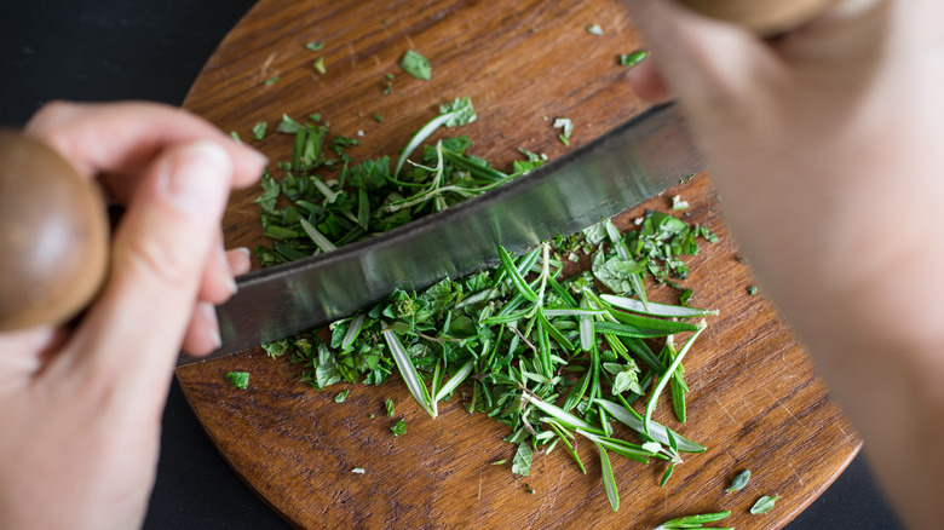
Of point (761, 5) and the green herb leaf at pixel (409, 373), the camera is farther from the green herb leaf at pixel (409, 373).
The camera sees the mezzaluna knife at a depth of 27.7 cm.
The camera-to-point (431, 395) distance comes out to 31.3 cm.
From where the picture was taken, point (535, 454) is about 31.0 cm away.
